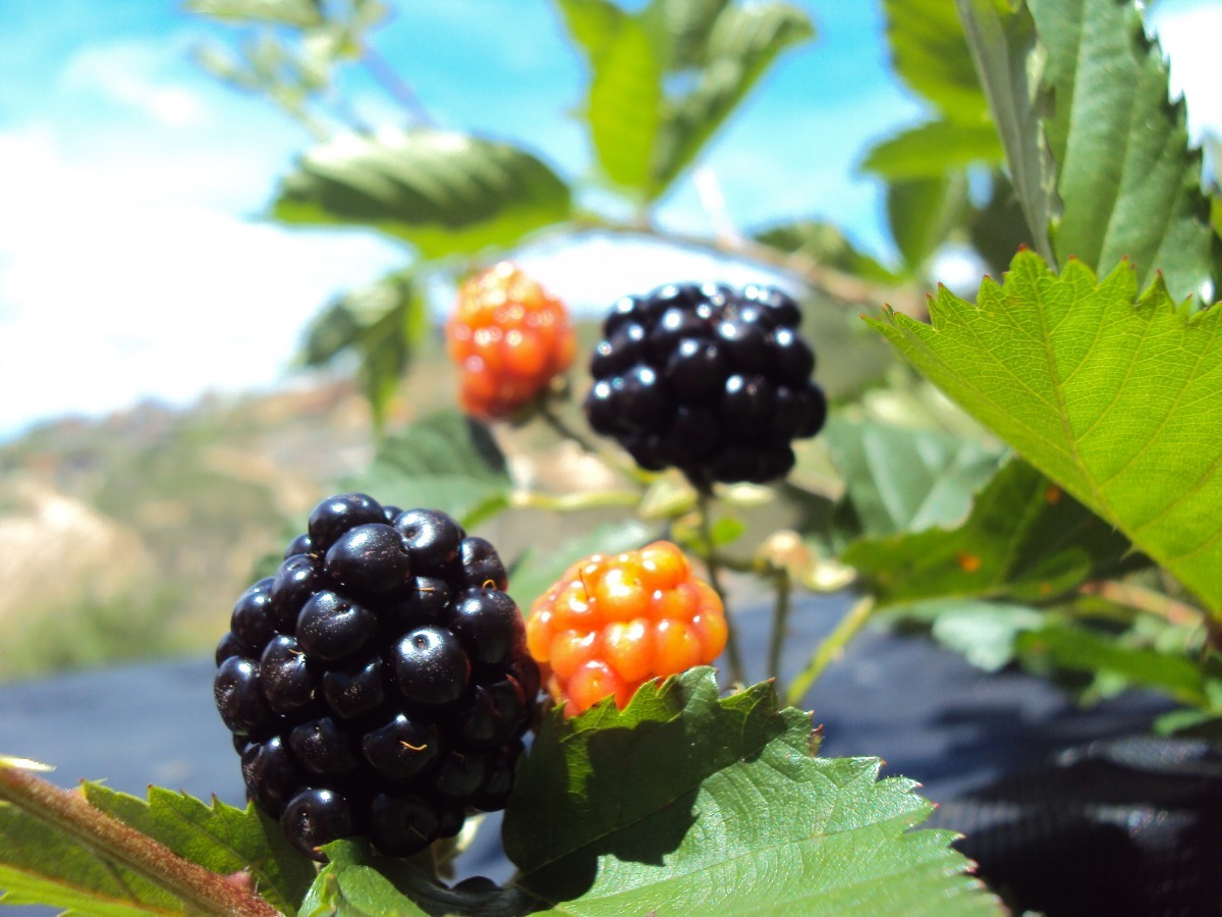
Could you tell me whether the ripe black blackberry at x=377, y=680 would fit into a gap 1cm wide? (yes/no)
no
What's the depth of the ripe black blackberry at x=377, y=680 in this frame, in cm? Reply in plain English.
The estimated depth of the ripe black blackberry at x=377, y=680 from the camera is 10.3cm.
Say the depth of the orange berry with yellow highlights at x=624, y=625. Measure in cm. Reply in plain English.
Seen from the camera, the orange berry with yellow highlights at x=624, y=625 lies at a depth of 11.0cm.
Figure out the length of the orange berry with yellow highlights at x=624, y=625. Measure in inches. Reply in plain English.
In the real world, the longest dimension of the orange berry with yellow highlights at x=624, y=625 is about 0.6in.
